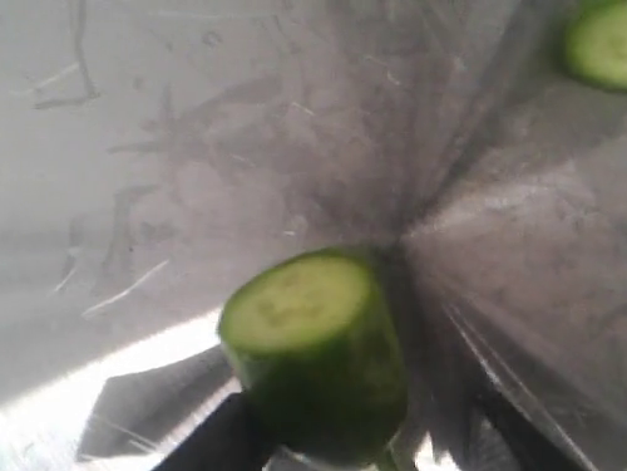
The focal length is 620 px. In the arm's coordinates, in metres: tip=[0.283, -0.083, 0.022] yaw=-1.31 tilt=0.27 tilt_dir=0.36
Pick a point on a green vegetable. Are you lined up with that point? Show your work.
Green vegetable: pixel (317, 363)
Spot straight below the gripper: (367, 438)
Gap right in the image ≈ -0.007 m
Gap up in the image ≈ 0.020 m
Image right, in the arm's axes = (cos(yaw), sin(yaw)) = (cos(-1.31), sin(-1.31)) = (0.258, -0.966)
Image up, in the arm's axes = (-sin(yaw), cos(yaw)) = (0.966, 0.258)
Move = gap right · image right + gap up · image up = -0.007 · (0.258, -0.966) + 0.020 · (0.966, 0.258) = (0.018, 0.012) m
New position = tip + move = (0.283, -0.083) + (0.018, 0.012) = (0.301, -0.071) m
Distance to move = √(0.018² + 0.012²) = 0.022 m
Lined up (within 0.02 m)? 0.022 ≥ 0.02, so no
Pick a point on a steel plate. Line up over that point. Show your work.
Steel plate: pixel (147, 151)
Spot straight below the gripper: (367, 438)
Gap right in the image ≈ -0.043 m
Gap up in the image ≈ 0.056 m
Image right, in the arm's axes = (cos(yaw), sin(yaw)) = (cos(-1.31), sin(-1.31)) = (0.258, -0.966)
Image up, in the arm's axes = (-sin(yaw), cos(yaw)) = (0.966, 0.258)
Move = gap right · image right + gap up · image up = -0.043 · (0.258, -0.966) + 0.056 · (0.966, 0.258) = (0.043, 0.056) m
New position = tip + move = (0.283, -0.083) + (0.043, 0.056) = (0.326, -0.027) m
Distance to move = √(0.043² + 0.056²) = 0.071 m
Lined up before moving (within 0.02 m)? 0.071 ≥ 0.02, so no
